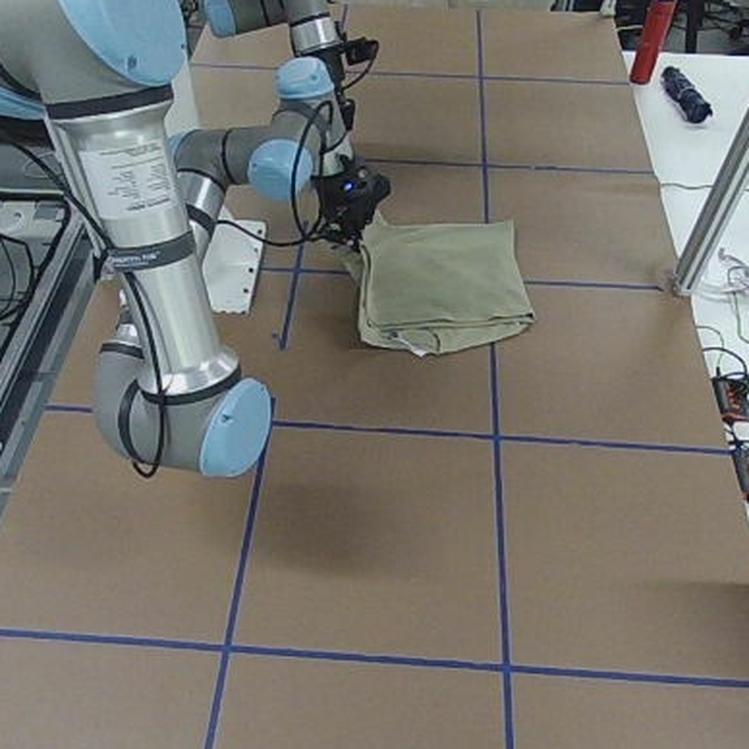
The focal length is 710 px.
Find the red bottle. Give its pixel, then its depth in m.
(653, 37), 2.002 m
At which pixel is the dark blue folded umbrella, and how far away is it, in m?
(693, 105), 1.966 m
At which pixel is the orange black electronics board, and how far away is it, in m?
(732, 390), 1.373 m
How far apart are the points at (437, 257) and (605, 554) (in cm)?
72.3
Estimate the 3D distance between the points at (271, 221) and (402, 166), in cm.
36.4
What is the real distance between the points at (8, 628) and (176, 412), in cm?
50.0
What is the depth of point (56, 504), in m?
1.154
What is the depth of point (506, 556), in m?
1.105
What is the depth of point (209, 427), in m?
0.786
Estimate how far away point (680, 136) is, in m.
1.952
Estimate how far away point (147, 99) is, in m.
0.629
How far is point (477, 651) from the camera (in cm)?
101.8
